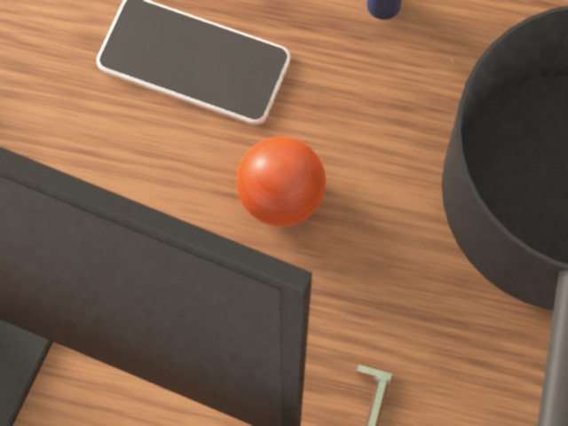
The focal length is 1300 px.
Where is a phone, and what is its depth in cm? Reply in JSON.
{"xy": [194, 60], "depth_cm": 102.2}
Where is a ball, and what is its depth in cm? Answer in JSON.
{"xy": [280, 181], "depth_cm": 93.1}
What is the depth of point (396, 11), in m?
1.037
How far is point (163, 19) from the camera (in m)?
1.033
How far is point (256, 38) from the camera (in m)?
1.028
